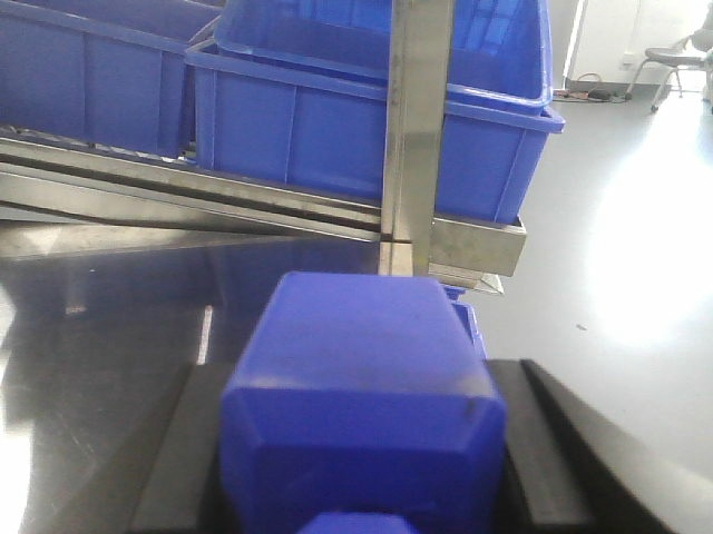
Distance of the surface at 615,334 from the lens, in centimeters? 173.2 cm
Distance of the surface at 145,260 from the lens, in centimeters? 63.3 cm
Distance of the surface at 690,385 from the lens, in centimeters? 153.1 cm
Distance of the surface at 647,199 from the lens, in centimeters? 264.7 cm
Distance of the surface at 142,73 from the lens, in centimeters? 75.1 cm
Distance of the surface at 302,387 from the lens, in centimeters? 7.6 cm
